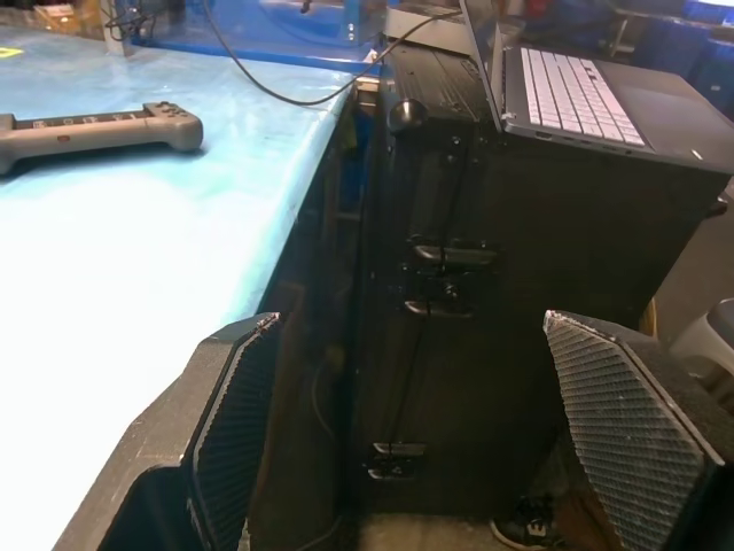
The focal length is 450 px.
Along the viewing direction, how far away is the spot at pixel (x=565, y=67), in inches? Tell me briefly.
The camera sees the spot at pixel (x=565, y=67) at a depth of 21.8 in.
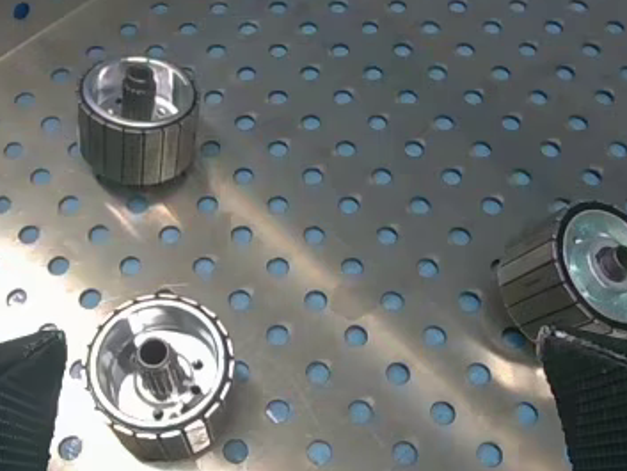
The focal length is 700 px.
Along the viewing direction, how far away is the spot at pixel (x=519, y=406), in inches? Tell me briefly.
The camera sees the spot at pixel (x=519, y=406) at a depth of 8.4 in.
